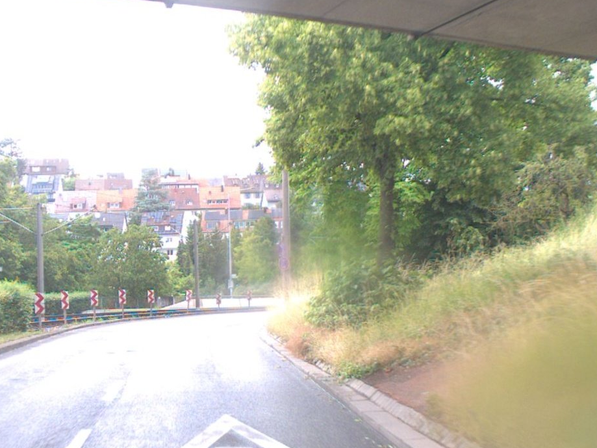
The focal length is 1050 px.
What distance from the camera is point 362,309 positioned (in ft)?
67.7

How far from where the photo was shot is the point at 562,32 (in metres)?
15.3

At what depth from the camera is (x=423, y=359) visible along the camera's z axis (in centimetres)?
1510

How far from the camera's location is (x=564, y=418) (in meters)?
7.90

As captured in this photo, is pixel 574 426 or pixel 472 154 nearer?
pixel 574 426

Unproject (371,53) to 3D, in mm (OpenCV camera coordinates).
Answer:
(1366, -3028, 20010)

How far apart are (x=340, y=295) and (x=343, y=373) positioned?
4.50m

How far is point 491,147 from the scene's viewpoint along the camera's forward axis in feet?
66.6

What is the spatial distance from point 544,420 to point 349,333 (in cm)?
908

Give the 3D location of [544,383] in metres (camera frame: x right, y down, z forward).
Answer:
(2.02, 1.26, 8.75)

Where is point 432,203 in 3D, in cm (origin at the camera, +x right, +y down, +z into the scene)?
(621, -91, 4969)

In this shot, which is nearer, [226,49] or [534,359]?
[534,359]

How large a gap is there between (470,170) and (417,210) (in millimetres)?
26725

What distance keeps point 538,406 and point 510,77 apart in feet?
45.5

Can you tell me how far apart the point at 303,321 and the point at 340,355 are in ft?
18.1

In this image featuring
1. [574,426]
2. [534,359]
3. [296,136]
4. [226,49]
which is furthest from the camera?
[296,136]

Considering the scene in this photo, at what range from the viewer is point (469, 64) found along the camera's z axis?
2068 centimetres

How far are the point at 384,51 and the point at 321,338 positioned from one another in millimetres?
5404

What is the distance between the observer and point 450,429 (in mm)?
10056

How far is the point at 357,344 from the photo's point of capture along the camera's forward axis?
17.0 meters

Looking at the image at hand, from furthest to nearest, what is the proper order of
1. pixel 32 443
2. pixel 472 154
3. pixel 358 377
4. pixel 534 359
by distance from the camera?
pixel 472 154 > pixel 358 377 > pixel 32 443 > pixel 534 359

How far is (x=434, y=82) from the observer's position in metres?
20.3

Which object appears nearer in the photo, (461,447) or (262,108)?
(461,447)
